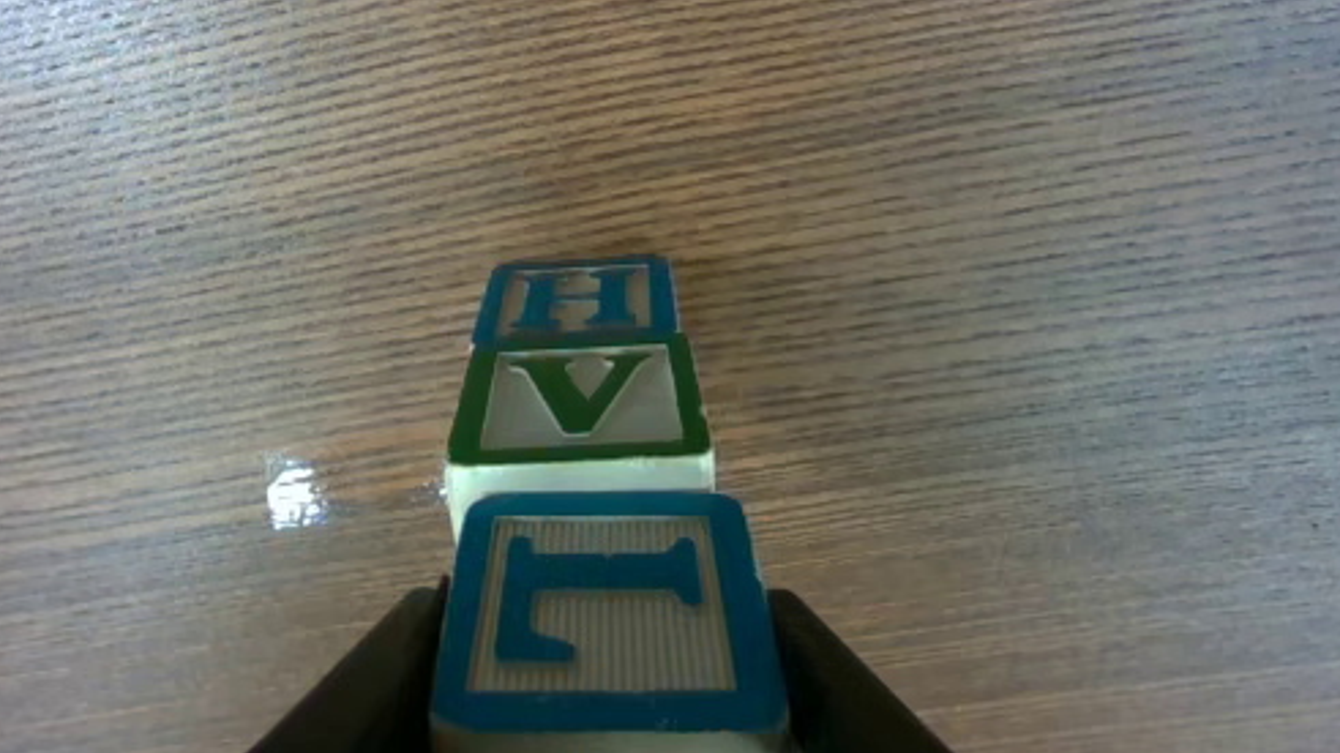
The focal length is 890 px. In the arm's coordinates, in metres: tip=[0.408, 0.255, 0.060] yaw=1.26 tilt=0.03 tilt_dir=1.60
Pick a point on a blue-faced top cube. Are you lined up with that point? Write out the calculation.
Blue-faced top cube: pixel (560, 304)
Where the gripper would land: (592, 345)
Offset right in the image ~ -0.005 m
Offset up in the image ~ 0.016 m
Image right, in the arm's axes = (cos(yaw), sin(yaw)) = (cos(1.26), sin(1.26)) = (0.306, 0.952)
Image up, in the arm's axes = (-sin(yaw), cos(yaw)) = (-0.952, 0.306)
Move = offset right * image right + offset up * image up = -0.005 * (0.306, 0.952) + 0.016 * (-0.952, 0.306) = (-0.017, 0.000) m
New position = tip + move = (0.408, 0.255) + (-0.017, 0.000) = (0.391, 0.255) m
Length of the move = sqrt((-0.017)**2 + 0.000**2) = 0.017 m
Lined up (within 0.02 m)? 0.017 < 0.02, so yes
